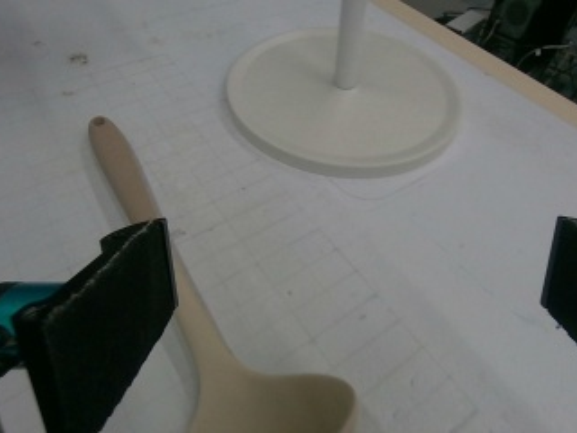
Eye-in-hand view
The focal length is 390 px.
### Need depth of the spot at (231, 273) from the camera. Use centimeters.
23.9 centimetres

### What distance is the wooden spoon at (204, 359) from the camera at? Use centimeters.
20.6 centimetres

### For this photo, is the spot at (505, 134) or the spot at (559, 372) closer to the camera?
the spot at (559, 372)

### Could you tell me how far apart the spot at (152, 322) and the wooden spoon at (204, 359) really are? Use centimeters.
13.7 centimetres

